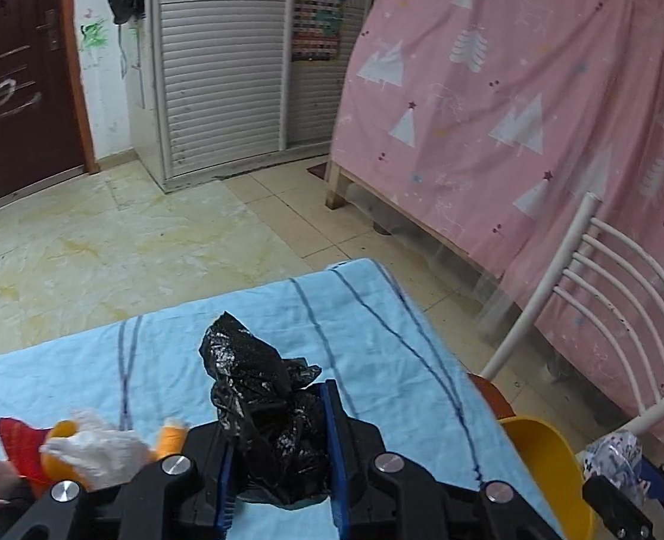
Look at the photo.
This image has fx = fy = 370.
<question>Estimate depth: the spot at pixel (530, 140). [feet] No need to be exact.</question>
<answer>4 feet.</answer>
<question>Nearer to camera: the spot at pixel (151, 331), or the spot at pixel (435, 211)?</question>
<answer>The spot at pixel (151, 331).</answer>
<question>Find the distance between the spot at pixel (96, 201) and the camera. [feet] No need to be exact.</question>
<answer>6 feet.</answer>
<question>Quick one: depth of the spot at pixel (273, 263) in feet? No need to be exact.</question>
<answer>5 feet.</answer>
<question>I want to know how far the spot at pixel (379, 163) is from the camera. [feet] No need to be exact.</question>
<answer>5 feet.</answer>
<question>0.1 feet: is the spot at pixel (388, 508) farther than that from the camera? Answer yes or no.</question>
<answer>Yes.</answer>
